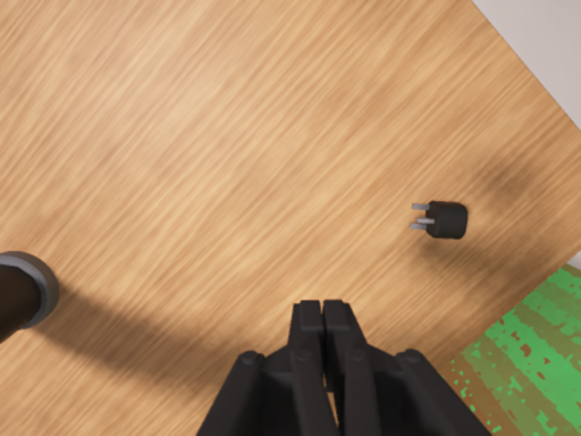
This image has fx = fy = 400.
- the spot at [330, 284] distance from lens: 465 millimeters
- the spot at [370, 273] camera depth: 462 millimeters
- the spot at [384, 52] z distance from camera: 406 millimeters
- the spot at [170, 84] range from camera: 410 millimeters
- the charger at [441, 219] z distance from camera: 406 millimeters
